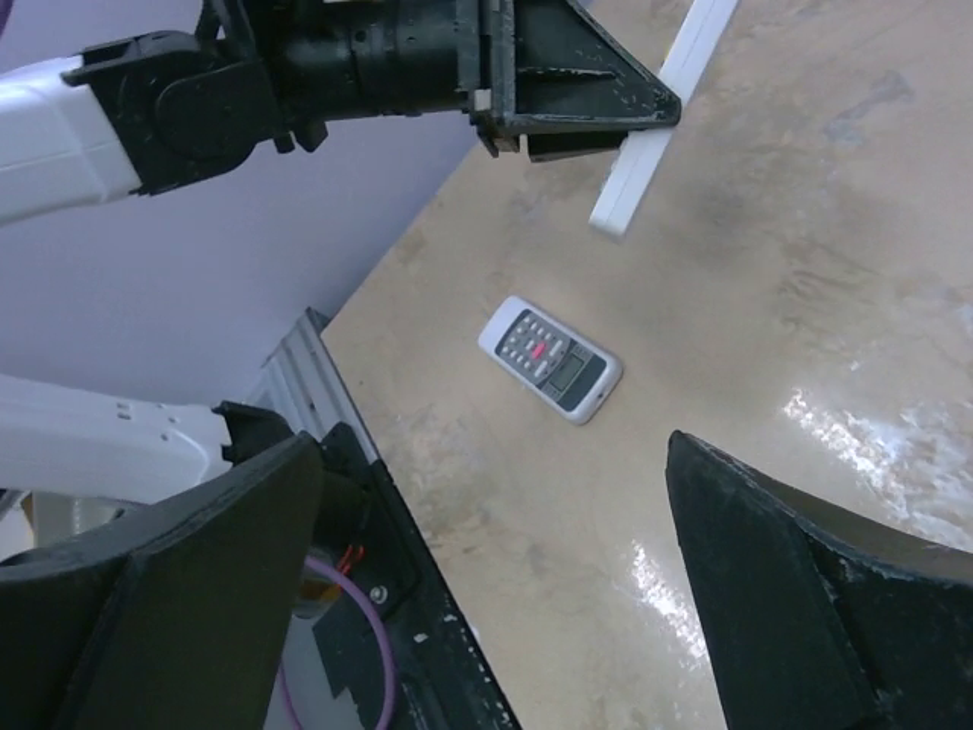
Checking the white remote control against the narrow white bar at (687,67), the farther from the camera turns out to be the white remote control.
The width of the white remote control is 5.2 cm.
